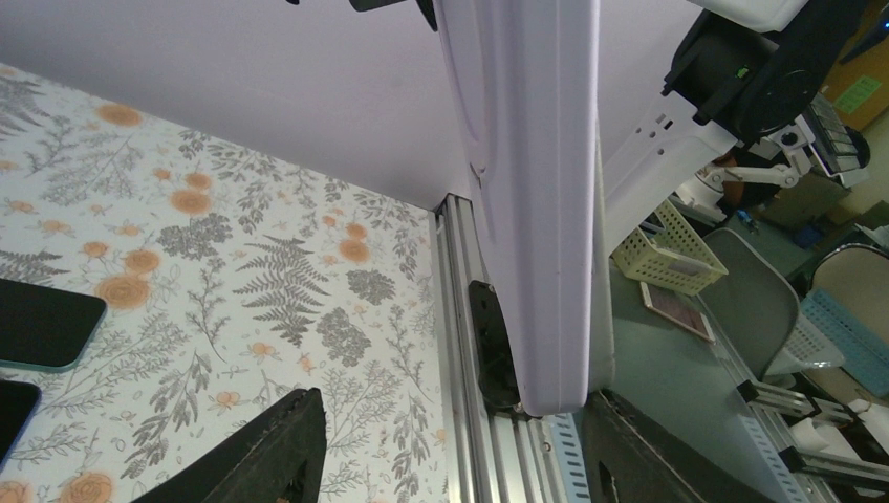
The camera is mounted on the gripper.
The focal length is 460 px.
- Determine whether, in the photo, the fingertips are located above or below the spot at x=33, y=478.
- above
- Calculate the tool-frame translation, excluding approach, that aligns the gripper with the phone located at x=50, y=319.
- 31.7 centimetres to the left, then 12.7 centimetres down
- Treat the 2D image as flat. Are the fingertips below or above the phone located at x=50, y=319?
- below
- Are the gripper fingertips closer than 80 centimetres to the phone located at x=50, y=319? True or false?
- true
